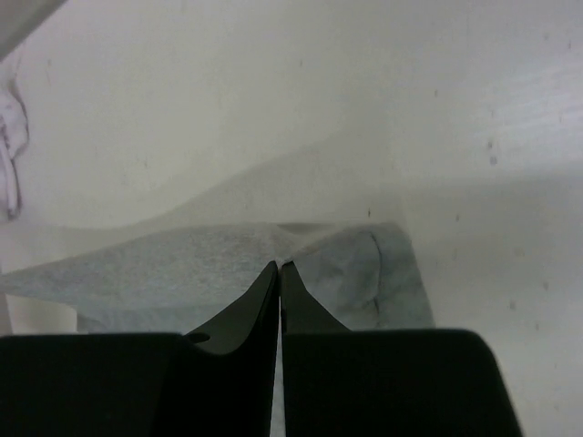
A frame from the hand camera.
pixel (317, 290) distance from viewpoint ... 233 mm
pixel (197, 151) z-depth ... 309 mm
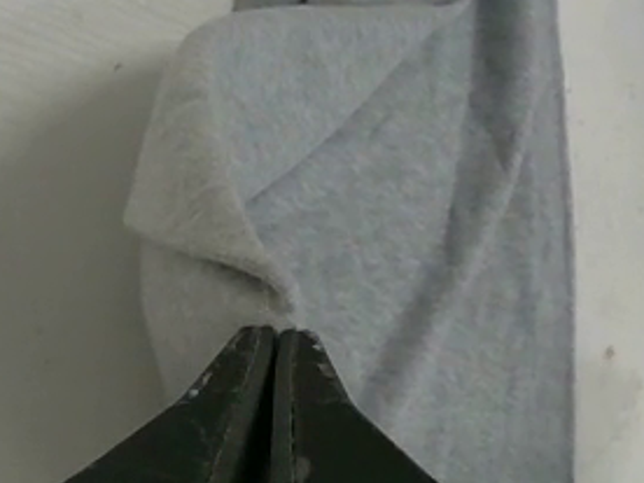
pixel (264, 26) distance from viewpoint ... 351 mm
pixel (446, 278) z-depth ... 448 mm
